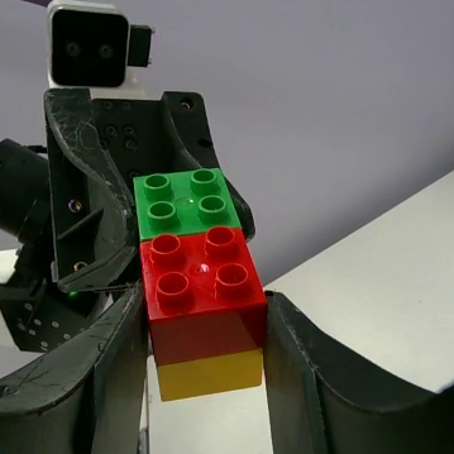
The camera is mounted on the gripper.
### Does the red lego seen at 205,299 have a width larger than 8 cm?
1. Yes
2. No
2

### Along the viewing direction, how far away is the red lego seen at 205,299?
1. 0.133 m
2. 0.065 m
1

